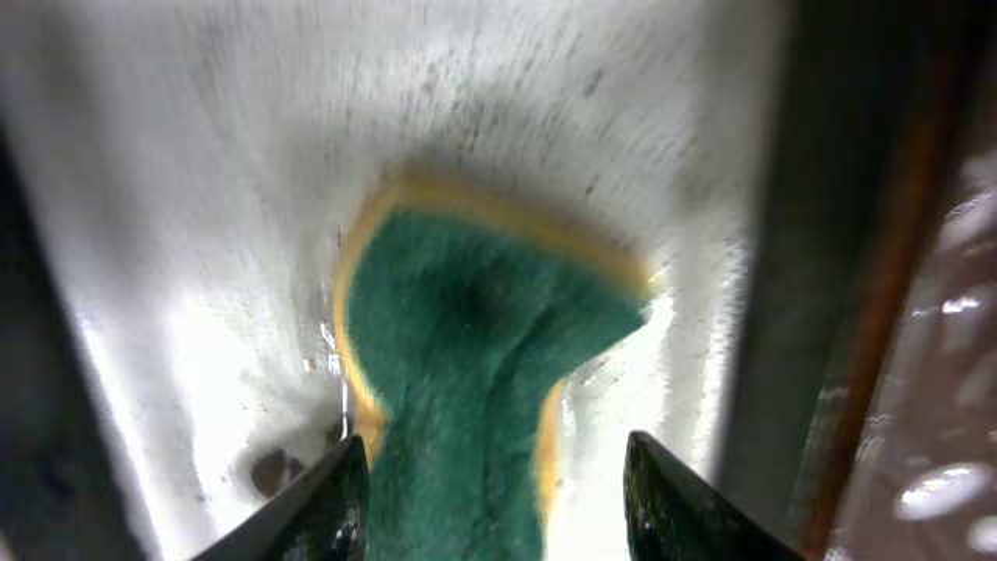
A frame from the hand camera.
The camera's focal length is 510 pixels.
my fingertips and the green sponge at pixel (486, 298), less than 2 cm apart? Reply YES or NO.
=> NO
